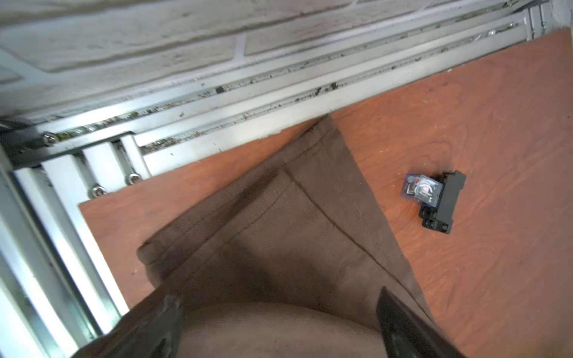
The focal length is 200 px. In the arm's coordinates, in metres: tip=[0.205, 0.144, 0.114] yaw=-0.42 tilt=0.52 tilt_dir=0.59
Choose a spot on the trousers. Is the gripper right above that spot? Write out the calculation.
Trousers: at (294, 232)
Going straight down, the gripper lands at: (252, 235)
Gap right in the picture ≈ 0.043 m
Gap up in the picture ≈ -0.001 m
Picture right, in the arm's axes = (cos(yaw), sin(yaw)) = (cos(-0.42), sin(-0.42)) = (0.913, -0.408)
Picture up, in the arm's axes = (-sin(yaw), cos(yaw)) = (0.408, 0.913)
Move = gap right × picture right + gap up × picture up = 0.043 × (0.913, -0.408) + (-0.001) × (0.408, 0.913) = (0.039, -0.018) m
New position = tip + move = (0.205, 0.144) + (0.039, -0.018) = (0.244, 0.126) m
Length of the move = √(0.039² + (-0.018)²) = 0.043 m
Lined up (within 0.02 m)? 0.043 ≥ 0.02, so no
